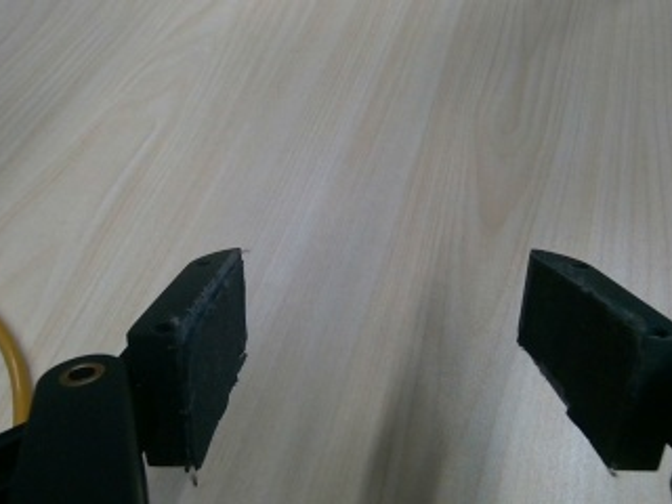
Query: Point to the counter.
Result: 372,158
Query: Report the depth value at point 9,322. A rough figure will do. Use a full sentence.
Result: Point 9,322 lies at roughly 17 cm from the camera.
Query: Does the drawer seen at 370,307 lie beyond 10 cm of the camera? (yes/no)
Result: This photo doesn't show any drawer.
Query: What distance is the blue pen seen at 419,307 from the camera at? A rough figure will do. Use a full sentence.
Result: I can't spot any blue pen.
